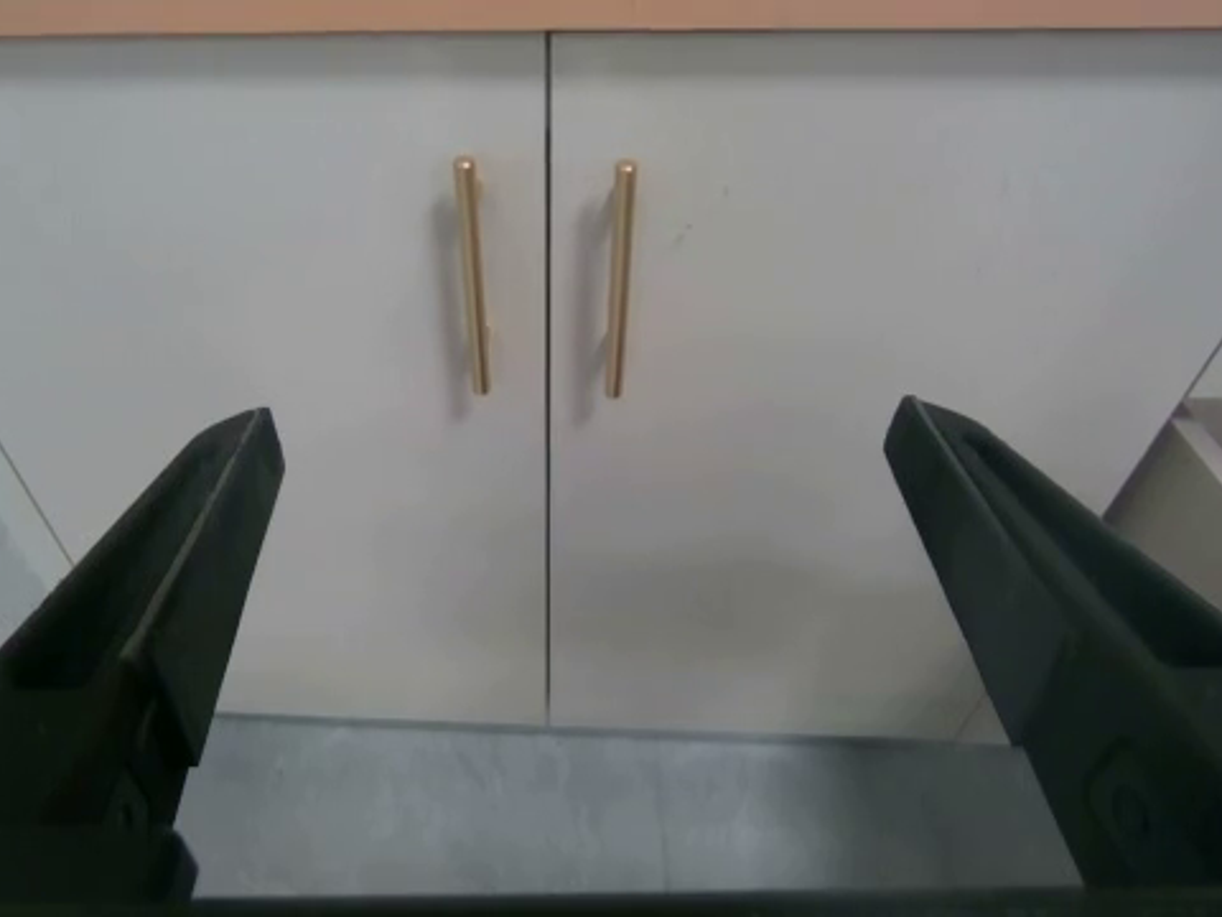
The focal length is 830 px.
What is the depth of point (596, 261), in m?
0.466
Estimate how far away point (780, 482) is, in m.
0.583
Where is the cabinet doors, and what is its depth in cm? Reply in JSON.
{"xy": [563, 513], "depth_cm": 61.5}
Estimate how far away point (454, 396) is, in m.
0.540
